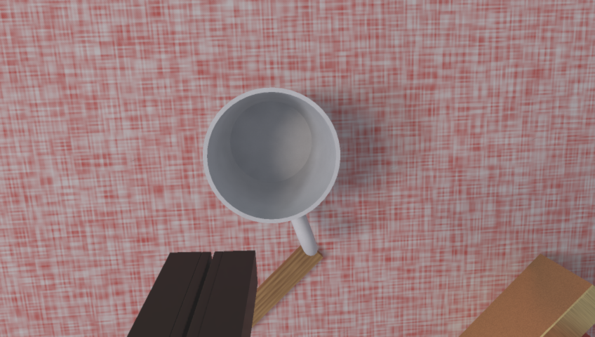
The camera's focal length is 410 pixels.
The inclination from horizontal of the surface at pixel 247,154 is 0 deg.
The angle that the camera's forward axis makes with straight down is 11 deg.
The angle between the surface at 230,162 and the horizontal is 80 deg.
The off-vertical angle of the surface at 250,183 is 10 deg.
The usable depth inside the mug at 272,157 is 77 mm.
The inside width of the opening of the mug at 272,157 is 80 mm.
